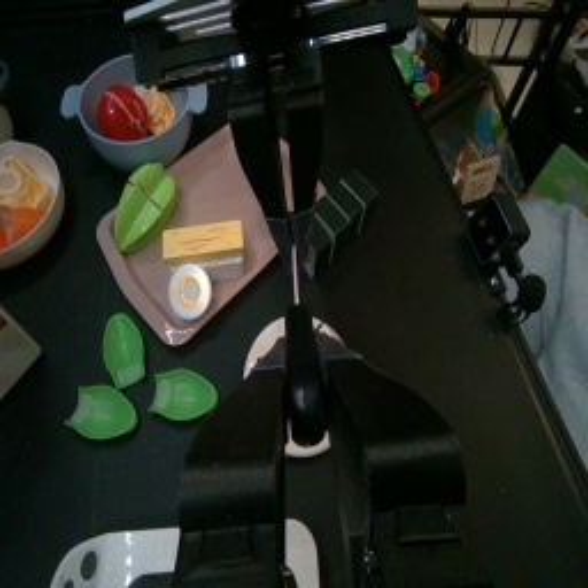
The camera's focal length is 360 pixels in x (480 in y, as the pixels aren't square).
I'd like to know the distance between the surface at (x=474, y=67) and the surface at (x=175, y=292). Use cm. 99.0 centimeters.
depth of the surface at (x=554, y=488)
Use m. 0.303 meters.
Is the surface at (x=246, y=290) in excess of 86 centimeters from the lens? No.
